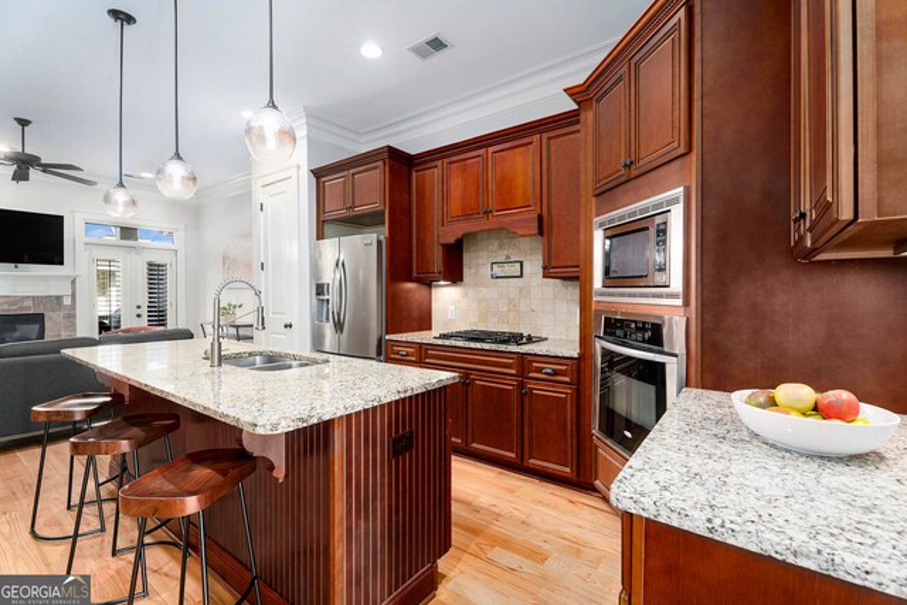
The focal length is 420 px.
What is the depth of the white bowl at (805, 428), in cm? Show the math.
Endpoints: (732, 403), (901, 423)
Physical size ≈ 35.7 cm
Size in the image = √((901 - 732)² + (423 - 403)²) = 170 px
Distance from the camera = focal length · physical size / size in the image = 420 · 35.7 / 170 = 88.2 cm
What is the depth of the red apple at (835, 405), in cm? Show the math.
Endpoints: (815, 405), (860, 405)
Physical size ≈ 9.8 cm
Size in the image = 860 - 815 = 45 px
Distance from the camera = focal length · physical size / size in the image = 420 · 9.8 / 45 = 91.5 cm
